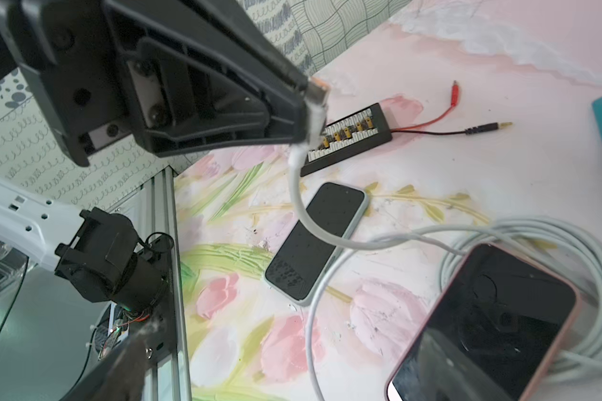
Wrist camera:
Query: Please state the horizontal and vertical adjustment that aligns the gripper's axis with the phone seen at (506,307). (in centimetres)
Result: Right 17.0 cm, then down 10.6 cm.
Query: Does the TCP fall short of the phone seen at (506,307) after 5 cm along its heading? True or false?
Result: True.
